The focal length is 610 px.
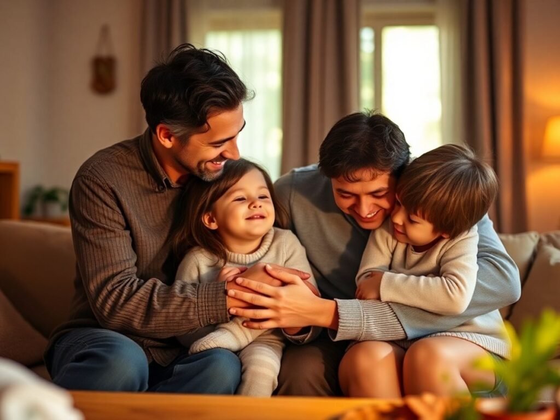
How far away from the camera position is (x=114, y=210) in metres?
1.70

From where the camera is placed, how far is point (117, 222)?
5.60 ft

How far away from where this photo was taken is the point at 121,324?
1.64 m

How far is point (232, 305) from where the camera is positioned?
5.27 feet

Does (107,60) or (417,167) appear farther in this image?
(107,60)

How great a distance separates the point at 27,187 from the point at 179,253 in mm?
3515

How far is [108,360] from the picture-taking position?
1.47 metres

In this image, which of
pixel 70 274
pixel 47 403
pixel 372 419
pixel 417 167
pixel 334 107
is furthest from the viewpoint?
pixel 334 107

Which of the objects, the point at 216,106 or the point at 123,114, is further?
the point at 123,114

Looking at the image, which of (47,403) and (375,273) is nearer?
(47,403)

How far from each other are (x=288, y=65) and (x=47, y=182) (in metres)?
2.26

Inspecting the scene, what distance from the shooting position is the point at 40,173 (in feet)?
16.8

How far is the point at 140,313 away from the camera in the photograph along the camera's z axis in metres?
1.62

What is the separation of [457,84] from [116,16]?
2834 mm

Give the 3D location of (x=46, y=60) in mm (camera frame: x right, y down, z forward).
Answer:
(-1959, -1256, 5152)

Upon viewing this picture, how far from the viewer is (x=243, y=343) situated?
5.54 ft

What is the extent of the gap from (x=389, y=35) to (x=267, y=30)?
986 millimetres

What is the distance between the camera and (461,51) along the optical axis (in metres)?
4.66

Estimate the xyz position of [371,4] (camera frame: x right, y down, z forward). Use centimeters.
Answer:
(71, -161, 480)

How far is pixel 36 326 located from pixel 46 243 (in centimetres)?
29

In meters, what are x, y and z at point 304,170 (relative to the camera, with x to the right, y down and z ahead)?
(0.08, -0.13, 2.11)

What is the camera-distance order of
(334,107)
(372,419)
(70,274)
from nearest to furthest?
1. (372,419)
2. (70,274)
3. (334,107)

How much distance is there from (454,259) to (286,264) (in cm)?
50
